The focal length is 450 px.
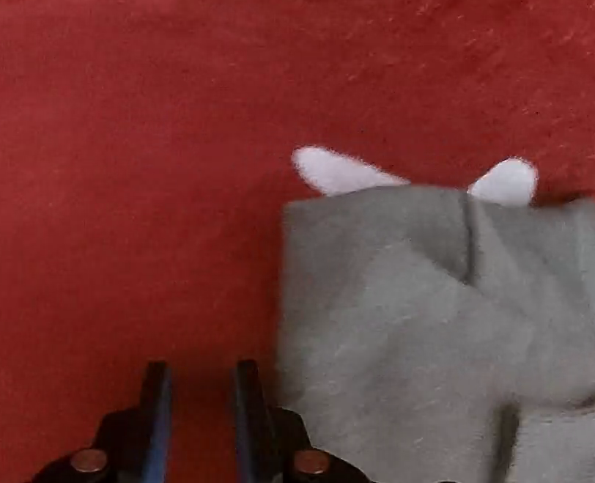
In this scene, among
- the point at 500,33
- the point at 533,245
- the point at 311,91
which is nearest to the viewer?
the point at 500,33

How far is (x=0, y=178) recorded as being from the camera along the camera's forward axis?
0.136 meters

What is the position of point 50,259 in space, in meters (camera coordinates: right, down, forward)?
(-0.081, 0.005, 0.133)

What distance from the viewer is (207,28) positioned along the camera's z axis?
131 millimetres

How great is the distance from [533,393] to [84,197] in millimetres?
187

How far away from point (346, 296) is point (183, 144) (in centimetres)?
8.1

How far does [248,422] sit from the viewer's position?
9.3 cm

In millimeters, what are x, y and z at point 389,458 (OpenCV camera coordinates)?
(30, 64, 124)

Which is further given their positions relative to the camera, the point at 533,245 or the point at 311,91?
the point at 533,245

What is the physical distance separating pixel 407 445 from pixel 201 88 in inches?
5.46

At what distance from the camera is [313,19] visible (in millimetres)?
128

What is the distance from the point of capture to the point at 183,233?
0.151m

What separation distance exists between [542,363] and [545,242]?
0.056m

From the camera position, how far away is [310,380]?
12.4 cm

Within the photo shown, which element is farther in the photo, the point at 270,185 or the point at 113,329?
the point at 270,185

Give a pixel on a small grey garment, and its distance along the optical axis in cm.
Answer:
[479,366], 14.8 cm

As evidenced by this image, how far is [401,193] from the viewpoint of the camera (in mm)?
166

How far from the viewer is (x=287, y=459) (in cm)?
8.3
